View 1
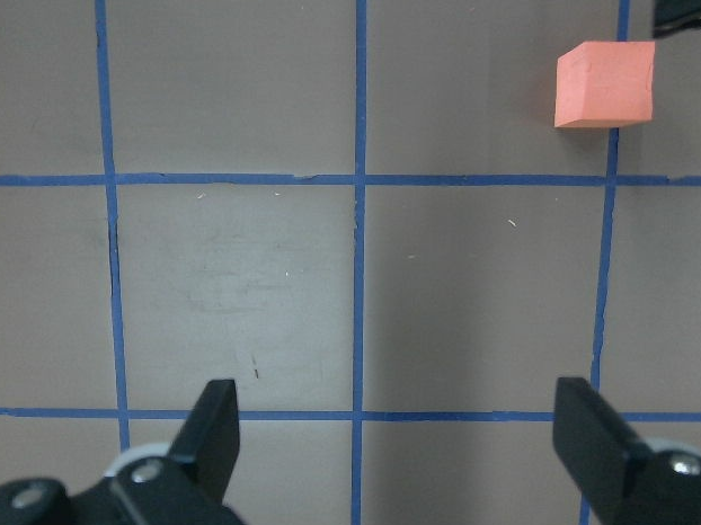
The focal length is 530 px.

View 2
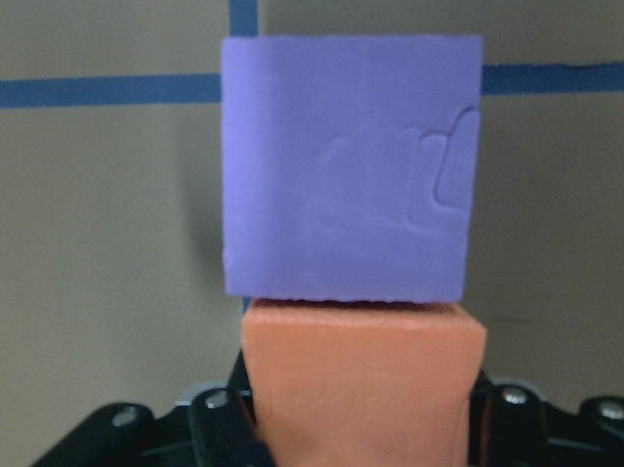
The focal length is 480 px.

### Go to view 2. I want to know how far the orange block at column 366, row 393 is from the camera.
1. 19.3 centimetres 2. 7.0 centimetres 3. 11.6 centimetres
3. 11.6 centimetres

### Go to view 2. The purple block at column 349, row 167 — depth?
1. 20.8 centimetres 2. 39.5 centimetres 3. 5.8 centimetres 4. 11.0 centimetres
4. 11.0 centimetres

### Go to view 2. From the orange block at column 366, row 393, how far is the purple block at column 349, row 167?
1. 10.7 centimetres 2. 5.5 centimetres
2. 5.5 centimetres

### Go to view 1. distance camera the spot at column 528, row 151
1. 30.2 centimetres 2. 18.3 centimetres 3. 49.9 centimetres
3. 49.9 centimetres

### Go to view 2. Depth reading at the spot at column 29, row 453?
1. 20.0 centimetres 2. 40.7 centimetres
1. 20.0 centimetres

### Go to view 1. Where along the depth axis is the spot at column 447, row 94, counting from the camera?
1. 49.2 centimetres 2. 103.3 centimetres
1. 49.2 centimetres

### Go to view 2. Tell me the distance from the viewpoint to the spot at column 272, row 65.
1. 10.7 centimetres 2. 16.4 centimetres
1. 10.7 centimetres

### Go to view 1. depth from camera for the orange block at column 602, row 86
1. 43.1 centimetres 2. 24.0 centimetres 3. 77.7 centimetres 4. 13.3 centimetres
1. 43.1 centimetres

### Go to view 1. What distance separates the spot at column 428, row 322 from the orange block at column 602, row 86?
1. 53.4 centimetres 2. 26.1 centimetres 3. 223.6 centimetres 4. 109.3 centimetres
2. 26.1 centimetres

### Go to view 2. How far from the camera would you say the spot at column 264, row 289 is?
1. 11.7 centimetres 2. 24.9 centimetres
1. 11.7 centimetres

